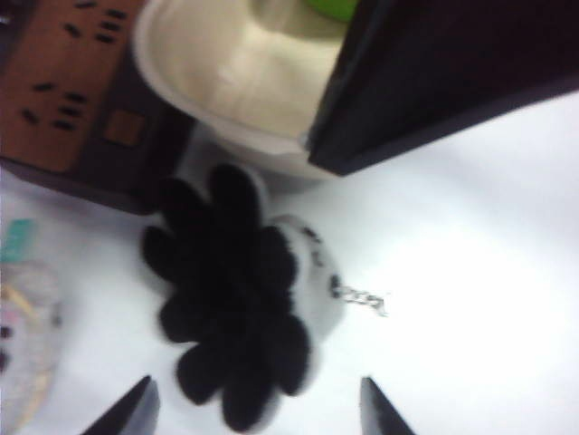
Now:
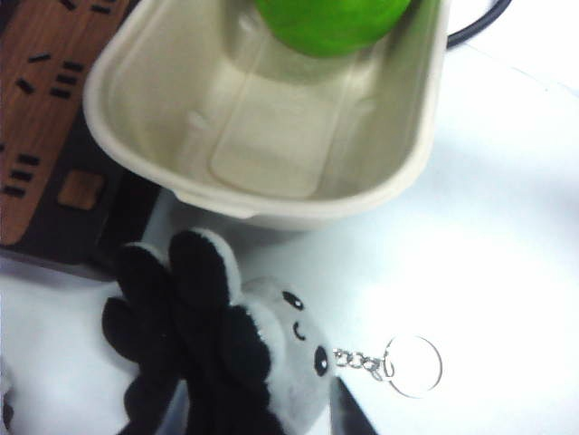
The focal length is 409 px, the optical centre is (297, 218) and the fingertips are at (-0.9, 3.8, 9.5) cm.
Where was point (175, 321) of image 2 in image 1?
[210, 242]
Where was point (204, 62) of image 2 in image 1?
[233, 19]
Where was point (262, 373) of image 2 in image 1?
[290, 281]
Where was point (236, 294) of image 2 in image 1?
[266, 219]
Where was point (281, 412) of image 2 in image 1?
[306, 317]
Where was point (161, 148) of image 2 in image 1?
[196, 95]
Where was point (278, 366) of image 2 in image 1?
[303, 276]
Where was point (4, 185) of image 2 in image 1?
[55, 120]
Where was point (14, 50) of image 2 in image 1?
out of view
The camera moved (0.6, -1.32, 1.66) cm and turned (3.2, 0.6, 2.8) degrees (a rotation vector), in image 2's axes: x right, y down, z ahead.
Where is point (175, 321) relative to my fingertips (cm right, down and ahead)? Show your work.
Same point in image 1: (210, 242)
Lens distortion: small
Without the rotation = (210, 242) rotated by (-3.2, -0.6, -2.8) degrees = (207, 269)
Shift in y = 269 − 321 = -52 px
Pixels from centre = 269 − 218 = 51 px
Depth = (focal length × move down − pixels from centre × move ahead) / shift = (409 × (-1.32) − 51 × 1.66) / (-52) = (-539.88 − 84.66) / (-52) = -624.54 / (-52) = 12.0 cm
Right of the camera = (x − centre x) × depth / focal length = (175 − 297) × 12.0 / 409 = -3.6 cm
Down from the camera = (y − centre y) × depth / focal length = (321 − 218) × 12.0 / 409 = 3.0 cm
From the fingertips = (right, down, depth) − fingertips = (-3.6, 3.0, 12.0) − (-0.9, 3.8, 9.5) = (-2.7, -0.8, 2.5) cm
Between the fingers? no
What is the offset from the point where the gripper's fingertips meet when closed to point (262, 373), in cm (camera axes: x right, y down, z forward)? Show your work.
Same point in image 1: (290, 281)
Lens distortion: small
Without the rotation = (290, 281) rotated by (-3.2, -0.6, -2.8) degrees = (289, 305)
Shift in y = 305 − 373 = -68 px
Pixels from centre = 305 − 218 = 87 px
Depth = (focal length × move down − pixels from centre × move ahead) / shift = (409 × (-1.32) − 87 × 1.66) / (-68) = (-539.88 − 144.42) / (-68) = -684.3 / (-68) = 10.1 cm
Right of the camera = (x − centre x) × depth / focal length = (262 − 297) × 10.1 / 409 = -0.9 cm
Down from the camera = (y − centre y) × depth / focal length = (373 − 218) × 10.1 / 409 = 3.8 cm
From the fingertips = (right, down, depth) − fingertips = (-0.9, 3.8, 10.1) − (-0.9, 3.8, 9.5) = (0.0, 0.0, 0.6) cm
Between the fingers? maybe
